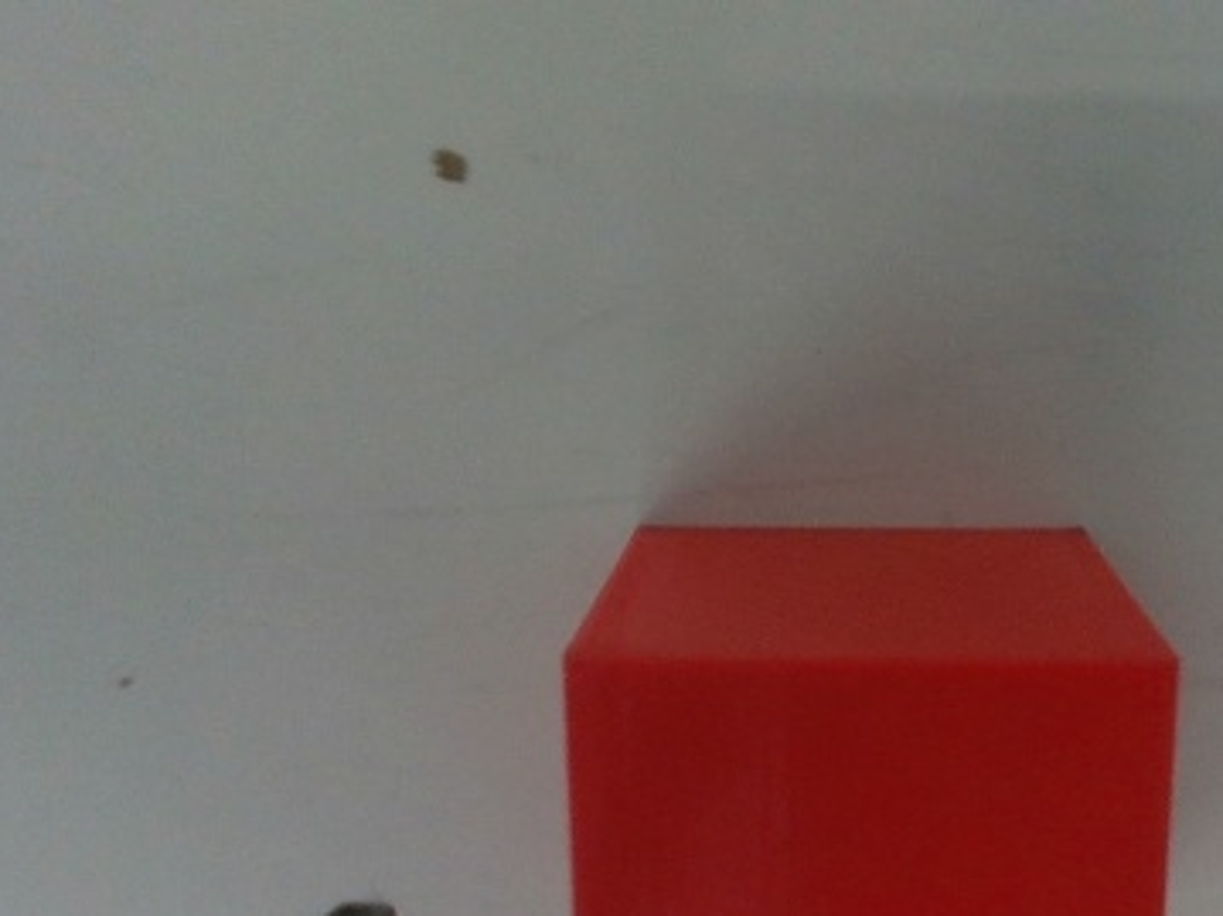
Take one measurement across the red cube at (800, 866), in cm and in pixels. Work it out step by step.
Actual size ~ 4.8 cm
Endpoints: (574, 866), (1163, 866)
Apparent size = 1163 - 574 = 589 px
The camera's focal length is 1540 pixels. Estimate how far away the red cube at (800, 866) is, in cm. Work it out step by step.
Distance = focal length * actual size / apparent size = 1540 * 4.8 / 589 = 12.6 cm
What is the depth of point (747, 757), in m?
0.123
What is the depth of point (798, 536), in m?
0.165
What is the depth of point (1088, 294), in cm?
16.2
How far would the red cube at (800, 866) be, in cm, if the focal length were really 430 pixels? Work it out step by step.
Distance = focal length * actual size / apparent size = 430 * 4.8 / 589 = 3.5 cm
